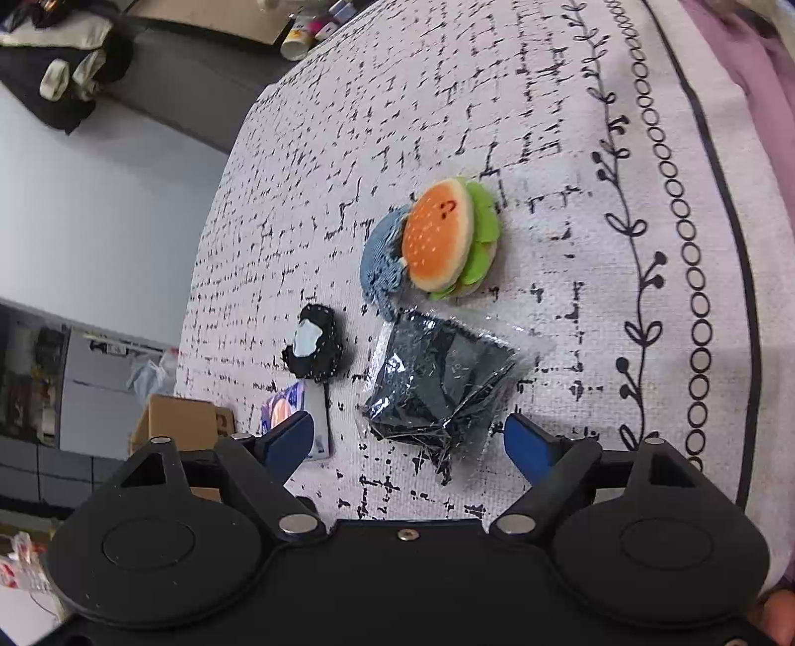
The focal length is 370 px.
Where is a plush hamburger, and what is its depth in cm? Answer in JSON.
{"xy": [451, 234], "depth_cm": 15.4}
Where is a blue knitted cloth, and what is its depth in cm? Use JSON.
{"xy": [382, 268], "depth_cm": 19.1}
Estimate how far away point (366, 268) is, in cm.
20.9
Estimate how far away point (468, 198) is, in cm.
15.5
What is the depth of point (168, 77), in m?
0.942
